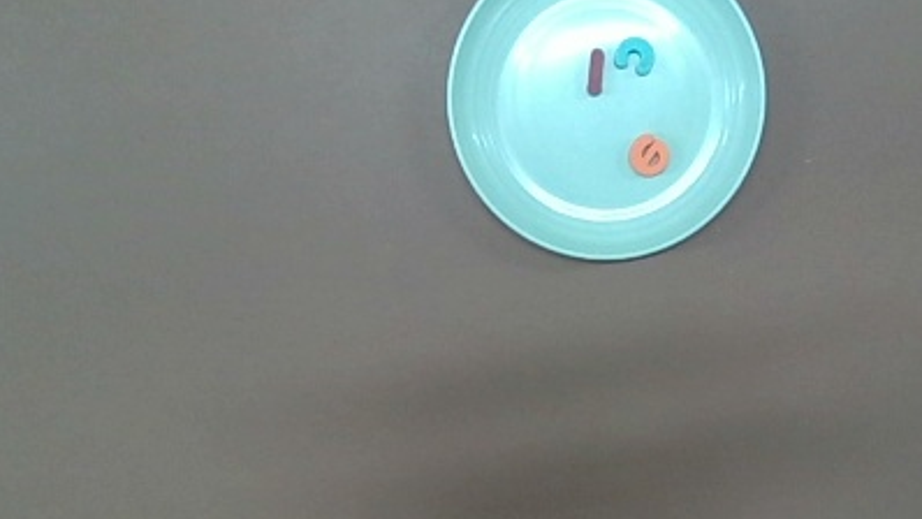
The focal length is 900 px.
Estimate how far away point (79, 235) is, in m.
0.593
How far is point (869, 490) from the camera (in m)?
0.639
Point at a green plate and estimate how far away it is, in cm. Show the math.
Pixel: (540, 142)
Edges: (448, 97), (763, 97)
Size in pixels = 763 - 448 = 315 px
Actual size ≈ 19.6 cm
Distance from the camera = focal length · actual size / size in pixels = 900 · 19.6 / 315 = 56.0 cm
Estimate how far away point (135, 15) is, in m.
0.564
